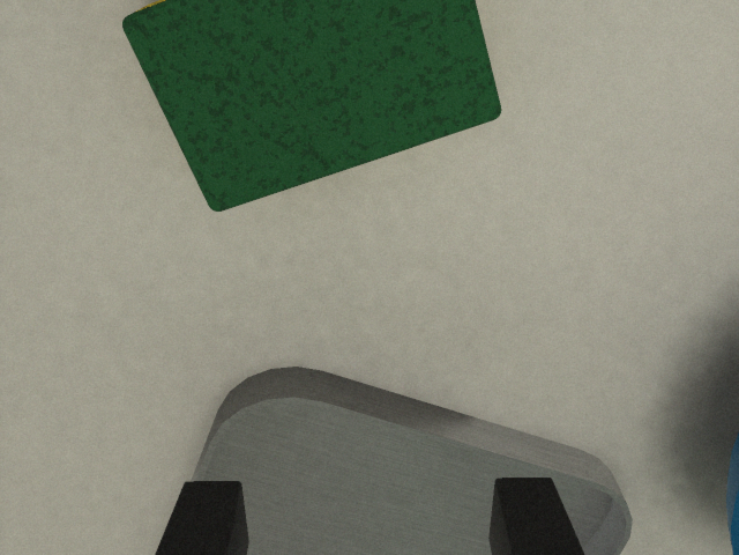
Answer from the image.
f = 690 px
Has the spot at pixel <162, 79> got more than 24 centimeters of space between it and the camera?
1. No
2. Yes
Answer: 1. No
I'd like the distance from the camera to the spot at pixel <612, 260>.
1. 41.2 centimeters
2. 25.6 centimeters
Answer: 2. 25.6 centimeters
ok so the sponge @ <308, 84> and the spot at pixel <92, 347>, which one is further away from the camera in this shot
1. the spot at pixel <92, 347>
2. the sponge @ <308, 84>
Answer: 1. the spot at pixel <92, 347>
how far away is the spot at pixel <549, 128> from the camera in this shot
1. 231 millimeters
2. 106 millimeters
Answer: 1. 231 millimeters
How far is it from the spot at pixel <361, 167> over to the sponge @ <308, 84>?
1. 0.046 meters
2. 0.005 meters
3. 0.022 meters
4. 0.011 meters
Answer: 1. 0.046 meters
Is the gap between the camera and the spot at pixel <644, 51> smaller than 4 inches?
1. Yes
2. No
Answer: 2. No
